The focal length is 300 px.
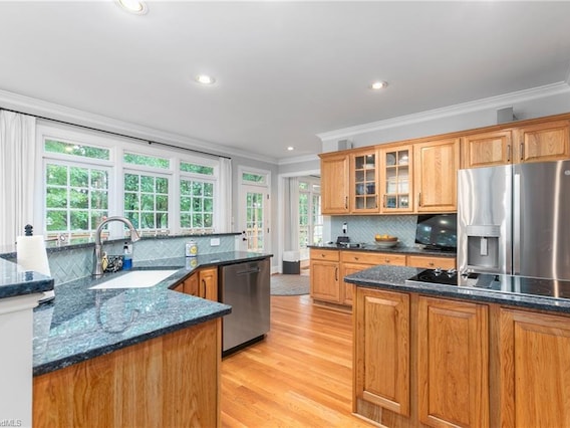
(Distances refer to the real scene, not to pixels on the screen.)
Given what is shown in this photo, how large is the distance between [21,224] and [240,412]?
3.24 metres

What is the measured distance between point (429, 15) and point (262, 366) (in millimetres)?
3027

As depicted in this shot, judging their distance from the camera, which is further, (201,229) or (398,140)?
(201,229)

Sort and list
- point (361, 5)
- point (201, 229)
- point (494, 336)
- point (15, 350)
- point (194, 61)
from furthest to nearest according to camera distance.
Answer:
point (201, 229), point (194, 61), point (361, 5), point (494, 336), point (15, 350)

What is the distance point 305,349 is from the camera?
9.73 feet

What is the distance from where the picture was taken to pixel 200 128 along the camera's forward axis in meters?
4.67

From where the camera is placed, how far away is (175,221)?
5.10 meters

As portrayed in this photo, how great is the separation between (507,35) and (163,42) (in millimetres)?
2645

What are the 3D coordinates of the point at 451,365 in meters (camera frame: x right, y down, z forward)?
(0.90, 0.81, 1.55)

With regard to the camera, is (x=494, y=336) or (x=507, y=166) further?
(x=507, y=166)

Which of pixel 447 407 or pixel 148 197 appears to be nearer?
pixel 447 407

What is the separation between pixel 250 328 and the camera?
3.02 m

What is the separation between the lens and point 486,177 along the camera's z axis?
2809 millimetres

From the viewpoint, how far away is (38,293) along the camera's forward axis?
754 mm

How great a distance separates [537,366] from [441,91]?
2.81 metres

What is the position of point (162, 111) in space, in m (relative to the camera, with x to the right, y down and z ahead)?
(-1.59, -1.33, 3.92)

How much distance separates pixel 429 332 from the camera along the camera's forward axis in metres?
1.61

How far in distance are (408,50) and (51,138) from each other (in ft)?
13.7

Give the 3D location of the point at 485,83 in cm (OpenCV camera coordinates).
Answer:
(207, -134, 296)

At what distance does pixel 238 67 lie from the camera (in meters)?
2.75

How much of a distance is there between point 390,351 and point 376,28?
2.21 meters

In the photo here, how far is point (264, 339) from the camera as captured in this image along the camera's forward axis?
3217 mm

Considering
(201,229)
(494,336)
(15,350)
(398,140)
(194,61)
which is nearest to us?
(15,350)
